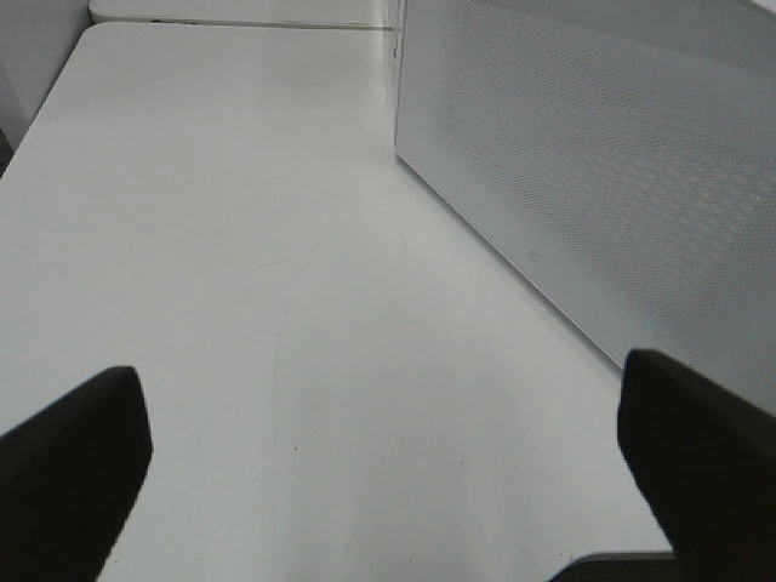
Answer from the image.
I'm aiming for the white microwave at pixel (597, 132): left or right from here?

Right, as far as I can tell.

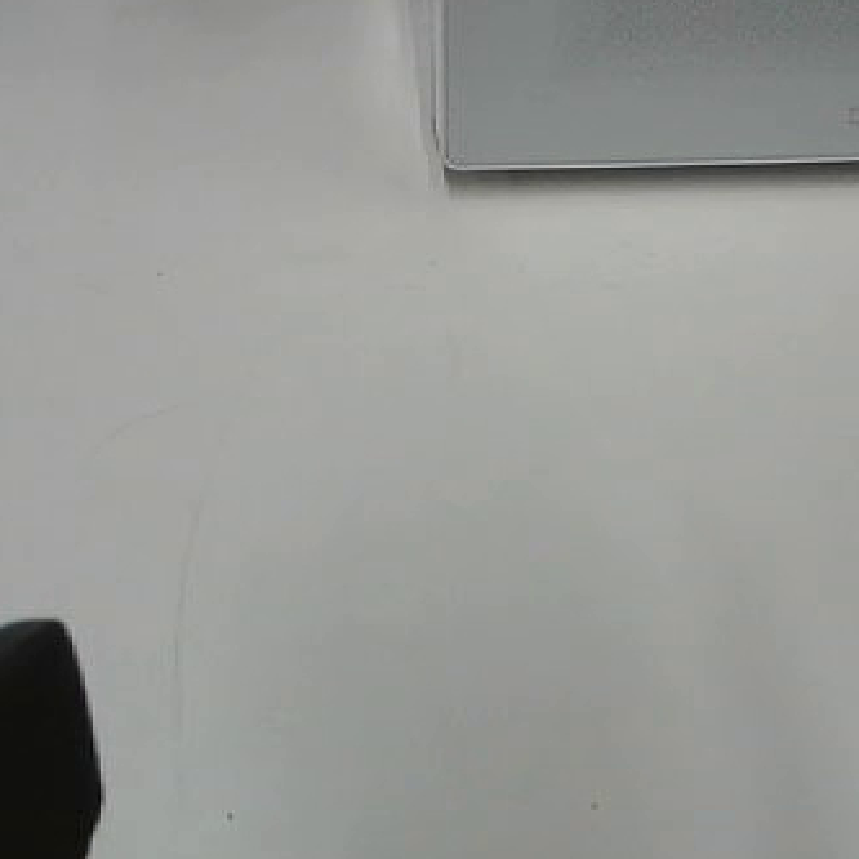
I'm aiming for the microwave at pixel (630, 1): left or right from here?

Right, as far as I can tell.

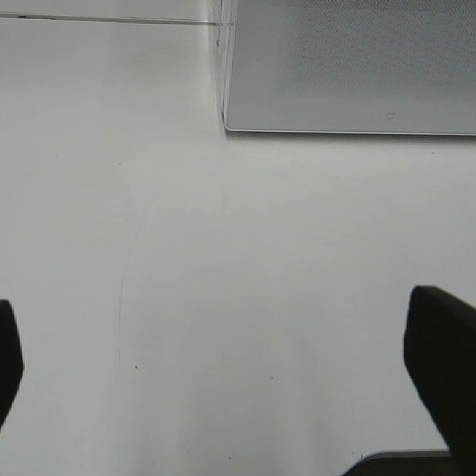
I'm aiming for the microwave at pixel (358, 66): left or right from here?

Right, as far as I can tell.

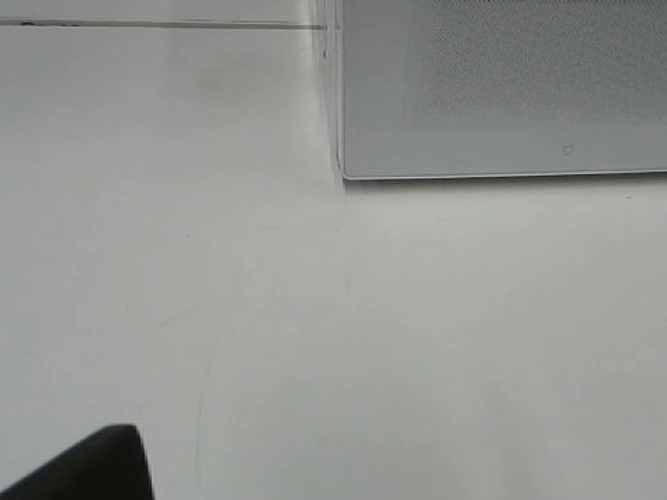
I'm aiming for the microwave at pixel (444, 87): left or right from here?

Right, as far as I can tell.

